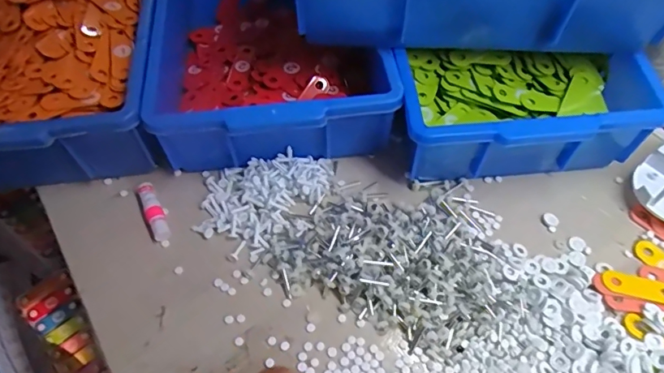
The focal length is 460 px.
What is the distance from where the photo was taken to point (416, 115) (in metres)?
0.42

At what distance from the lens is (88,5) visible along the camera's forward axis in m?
0.54

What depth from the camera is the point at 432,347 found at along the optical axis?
1.309ft

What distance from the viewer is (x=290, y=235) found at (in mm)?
458

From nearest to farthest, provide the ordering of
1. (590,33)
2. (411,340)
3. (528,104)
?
(411,340), (590,33), (528,104)

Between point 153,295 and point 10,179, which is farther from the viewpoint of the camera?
point 10,179

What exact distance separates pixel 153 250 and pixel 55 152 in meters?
0.13

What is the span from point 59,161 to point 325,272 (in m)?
0.28

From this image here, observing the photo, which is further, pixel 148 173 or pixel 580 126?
pixel 148 173

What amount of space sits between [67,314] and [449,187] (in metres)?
0.67

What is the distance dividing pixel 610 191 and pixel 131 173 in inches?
20.01

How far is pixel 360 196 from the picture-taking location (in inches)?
19.03

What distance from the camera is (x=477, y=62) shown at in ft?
1.62

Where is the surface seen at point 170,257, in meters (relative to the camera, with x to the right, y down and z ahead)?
(-0.157, 0.069, 0.451)

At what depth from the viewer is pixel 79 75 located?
1.584 feet

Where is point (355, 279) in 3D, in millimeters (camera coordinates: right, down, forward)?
(21, 84, 419)

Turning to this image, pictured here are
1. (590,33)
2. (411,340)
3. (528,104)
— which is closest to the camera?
(411,340)

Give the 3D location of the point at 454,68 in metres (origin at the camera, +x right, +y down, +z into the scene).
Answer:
(0.132, -0.127, 0.497)

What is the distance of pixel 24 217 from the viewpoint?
0.88 metres

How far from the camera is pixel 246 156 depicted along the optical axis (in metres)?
0.48

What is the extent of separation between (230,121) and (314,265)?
6.06 inches

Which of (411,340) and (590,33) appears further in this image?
(590,33)

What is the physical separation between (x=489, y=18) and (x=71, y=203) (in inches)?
19.01
